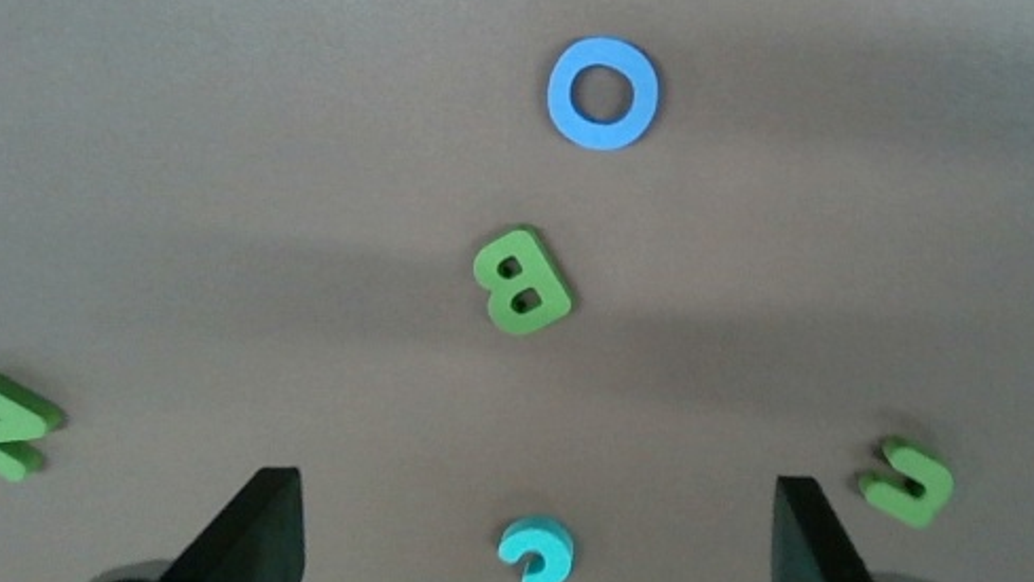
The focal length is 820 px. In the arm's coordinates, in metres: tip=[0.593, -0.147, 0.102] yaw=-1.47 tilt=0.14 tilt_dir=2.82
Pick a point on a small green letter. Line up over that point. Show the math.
Small green letter: pixel (529, 297)
Going straight down, the gripper lands at: (575, 331)
Gap right in the picture ≈ -0.014 m
Gap up in the picture ≈ 0.011 m
Picture right, in the arm's axes = (cos(yaw), sin(yaw)) = (cos(-1.47), sin(-1.47)) = (0.101, -0.995)
Picture up, in the arm's axes = (-sin(yaw), cos(yaw)) = (0.995, 0.101)
Move = gap right × picture right + gap up × picture up = -0.014 × (0.101, -0.995) + 0.011 × (0.995, 0.101) = (0.010, 0.015) m
Target = tip + move = (0.593, -0.147) + (0.010, 0.015) = (0.603, -0.132) m
Distance to move = √(0.010² + 0.015²) = 0.018 m
Lined up already (within 0.02 m)? 0.018 < 0.02, so yes
